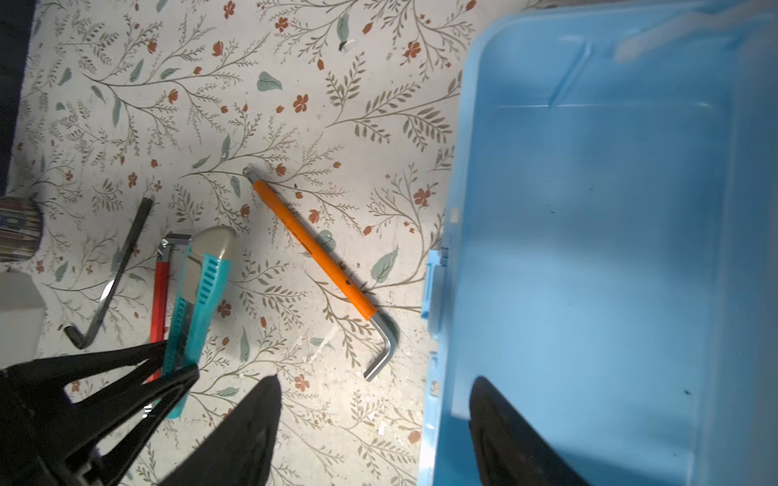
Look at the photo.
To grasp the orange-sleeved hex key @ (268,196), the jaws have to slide left.
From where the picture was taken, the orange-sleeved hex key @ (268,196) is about 249 millimetres away.
